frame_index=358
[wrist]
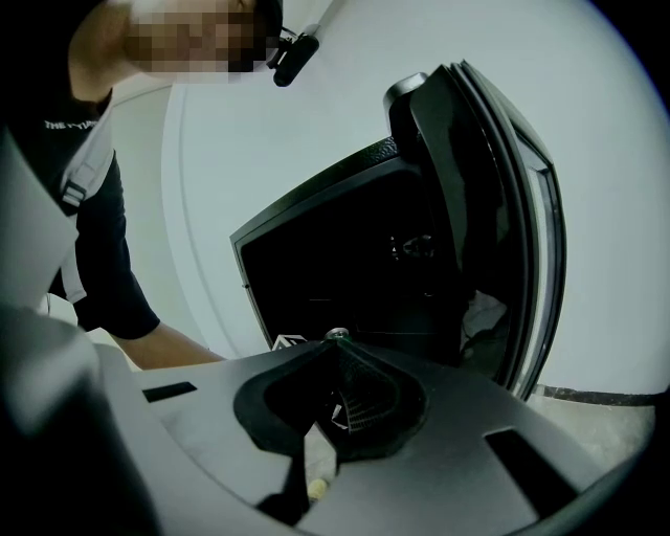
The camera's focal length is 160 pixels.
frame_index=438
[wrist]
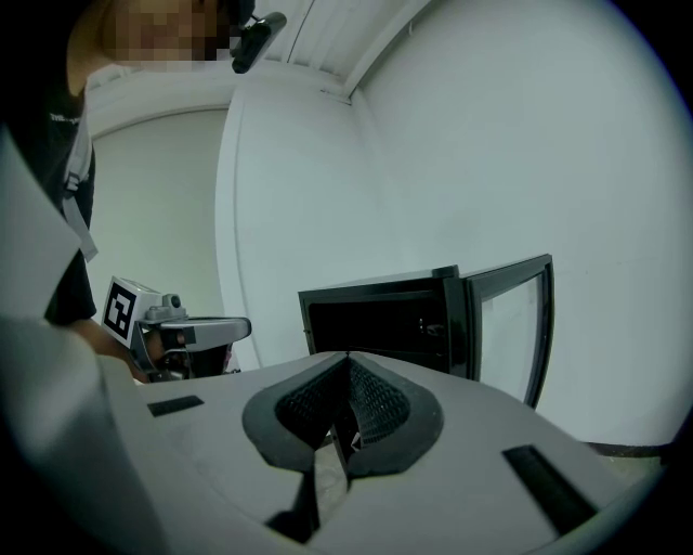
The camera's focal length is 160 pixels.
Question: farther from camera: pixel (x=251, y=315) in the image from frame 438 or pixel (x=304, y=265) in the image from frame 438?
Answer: Pixel (x=304, y=265) in the image from frame 438 is deeper.

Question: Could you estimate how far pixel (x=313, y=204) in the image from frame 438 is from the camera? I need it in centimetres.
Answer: Approximately 89.0 cm.

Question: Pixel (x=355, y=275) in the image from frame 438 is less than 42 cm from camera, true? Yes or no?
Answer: no

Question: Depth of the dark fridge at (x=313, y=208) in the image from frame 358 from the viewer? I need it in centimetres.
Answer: Approximately 15.6 cm.

